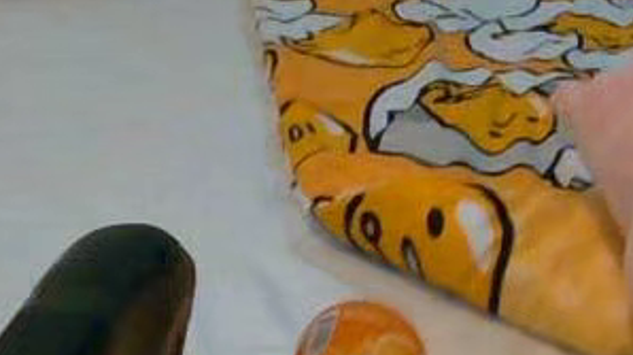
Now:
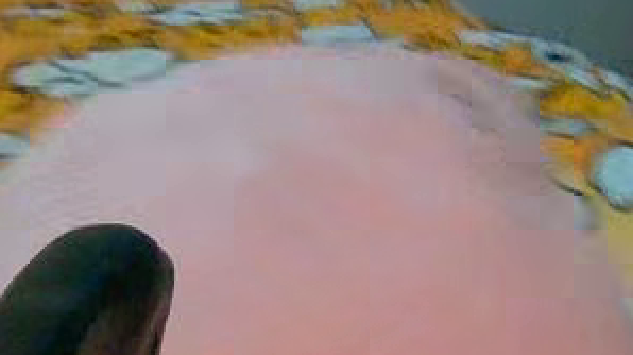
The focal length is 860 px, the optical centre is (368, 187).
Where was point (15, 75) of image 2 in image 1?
[399, 11]
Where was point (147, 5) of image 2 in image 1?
out of view
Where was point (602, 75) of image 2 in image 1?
out of view
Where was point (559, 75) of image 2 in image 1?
out of view
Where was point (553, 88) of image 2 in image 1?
out of view
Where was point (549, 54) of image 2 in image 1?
out of view
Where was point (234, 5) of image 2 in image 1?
out of view
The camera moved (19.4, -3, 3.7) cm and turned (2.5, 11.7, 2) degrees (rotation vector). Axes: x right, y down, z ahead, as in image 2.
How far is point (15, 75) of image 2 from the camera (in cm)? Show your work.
Same point in image 1: (399, 11)
Lens distortion: small
Corrected for the turn = (399, 11) rotated by (-2.5, -11.7, -2) degrees = (217, 50)
Disparity in x = 217 - 15 = 202 px
Pixels from centre = 217 - 368 = -151 px
Depth = (focal length * move right - pixels from centre * move ahead) / disparity = (860 * 19.4 - (-151) * 3.7) / 202 = (16684 - (-558.7)) / 202 = 17242.7 / 202 = 85.4 cm
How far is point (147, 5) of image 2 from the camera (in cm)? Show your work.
Same point in image 1: out of view, so can't triangulate
Depth by eye ~ 111.7 cm
